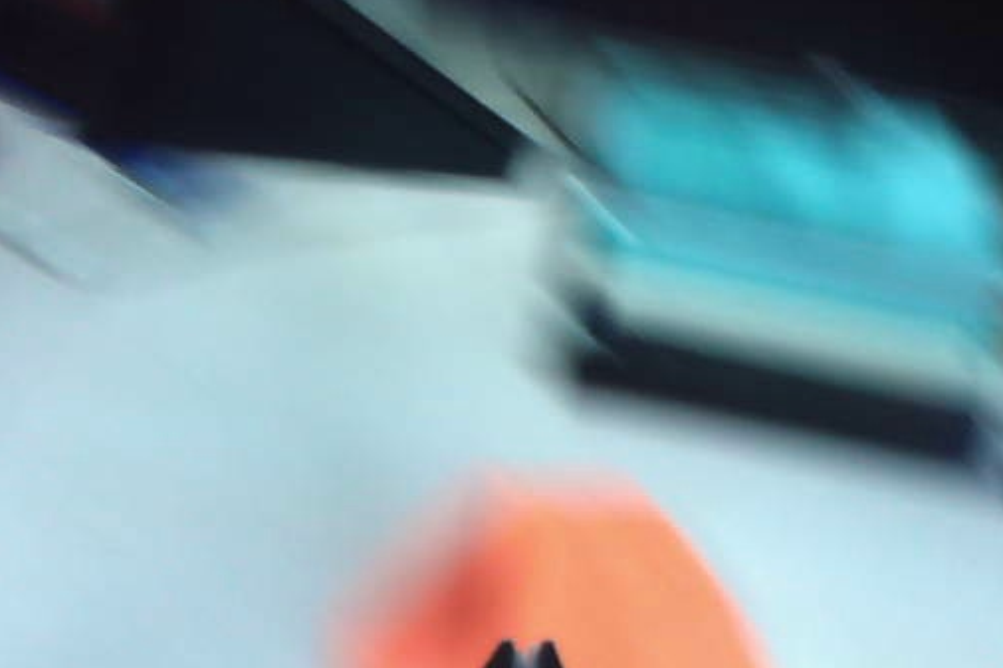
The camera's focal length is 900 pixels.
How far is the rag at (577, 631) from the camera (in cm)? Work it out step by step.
Real size ≈ 21.4 cm
Endpoints: (367, 612), (763, 648)
Size in pixels = sqrt((763 - 367)^2 + (648 - 612)^2) = 398 px
Distance from the camera = focal length * real size / size in pixels = 900 * 21.4 / 398 = 48.4 cm
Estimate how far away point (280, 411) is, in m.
0.56
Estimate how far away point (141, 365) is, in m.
0.56
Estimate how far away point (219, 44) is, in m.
0.17
